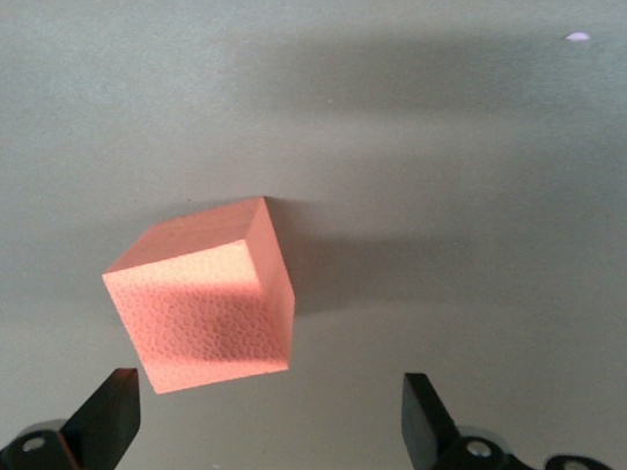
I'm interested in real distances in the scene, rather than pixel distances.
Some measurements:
The estimated distance from point (64, 232) to point (105, 200) is thirty-one millimetres.
The scene depth at the orange block seen at (204, 309) is one hundred eighty-one millimetres.
In camera coordinates, point (105, 200) has a depth of two hundred twenty-seven millimetres.
The camera sees point (265, 417) at a depth of two hundred seventy-three millimetres.
From the lens, point (242, 395) is about two hundred sixty-seven millimetres away.
